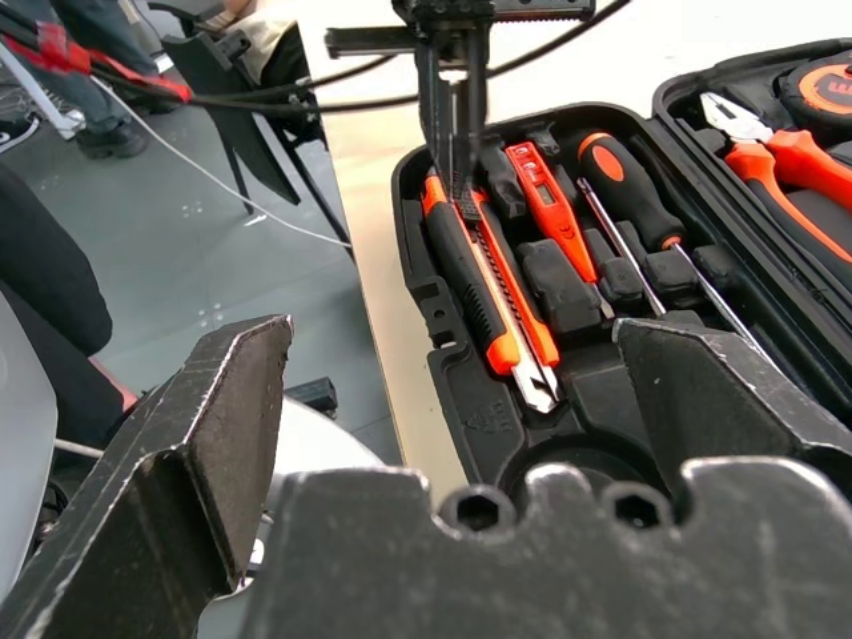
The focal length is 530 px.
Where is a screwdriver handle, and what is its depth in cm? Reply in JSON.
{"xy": [617, 176], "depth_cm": 26.1}
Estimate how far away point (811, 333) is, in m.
0.193
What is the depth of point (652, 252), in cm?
23.9
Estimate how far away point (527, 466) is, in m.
0.188
